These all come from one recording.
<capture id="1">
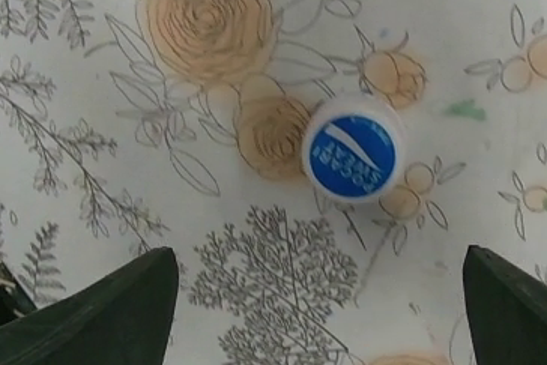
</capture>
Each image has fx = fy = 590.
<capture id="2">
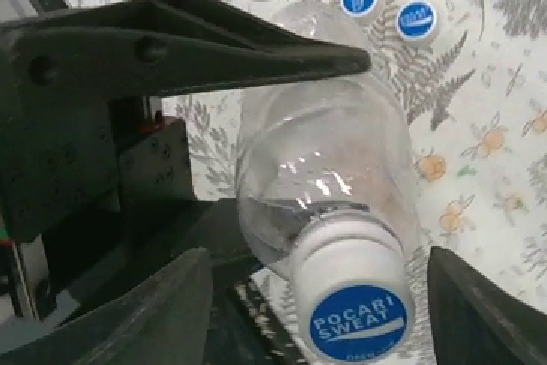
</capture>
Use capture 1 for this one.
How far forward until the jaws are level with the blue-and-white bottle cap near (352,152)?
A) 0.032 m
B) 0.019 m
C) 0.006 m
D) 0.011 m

A

